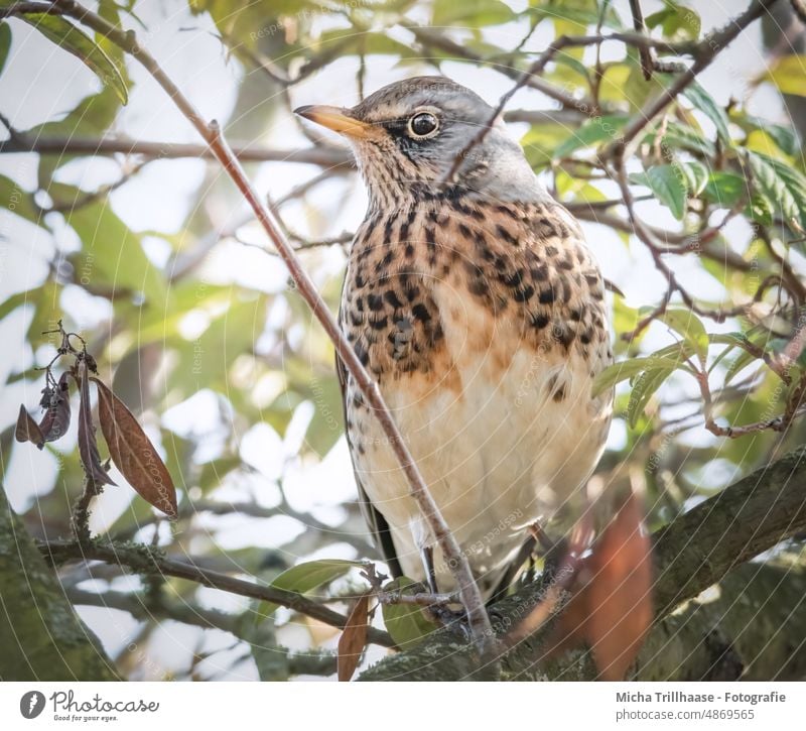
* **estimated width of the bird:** 89 mm
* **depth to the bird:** 460 mm
